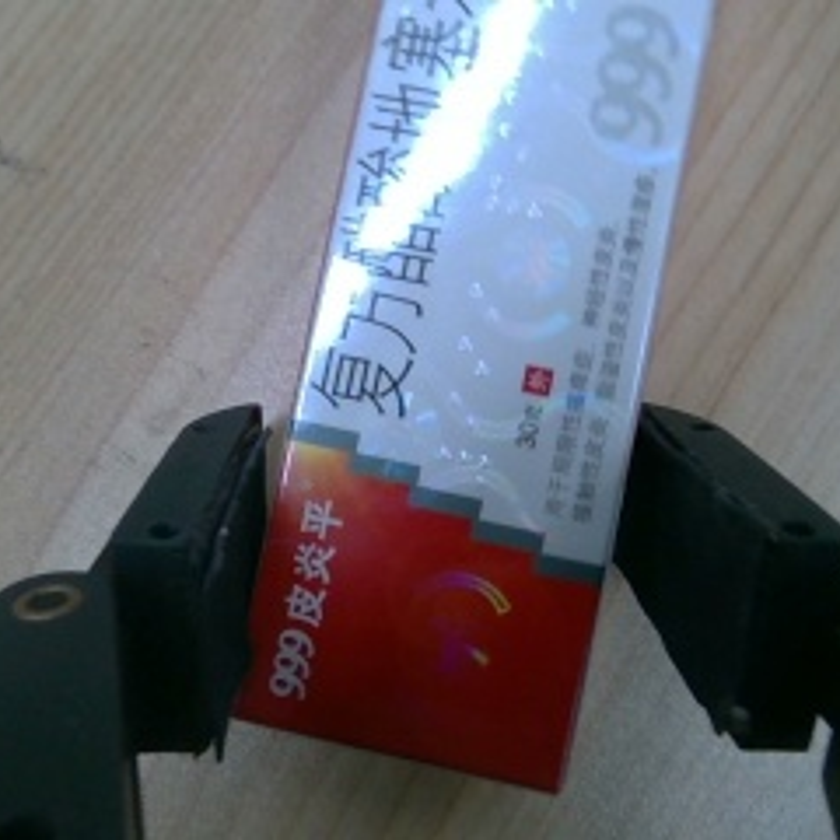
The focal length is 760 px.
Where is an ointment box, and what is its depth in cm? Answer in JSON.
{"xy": [456, 446], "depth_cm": 8.1}
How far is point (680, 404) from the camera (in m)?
0.109
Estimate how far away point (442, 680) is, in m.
0.080
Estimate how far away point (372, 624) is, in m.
0.081
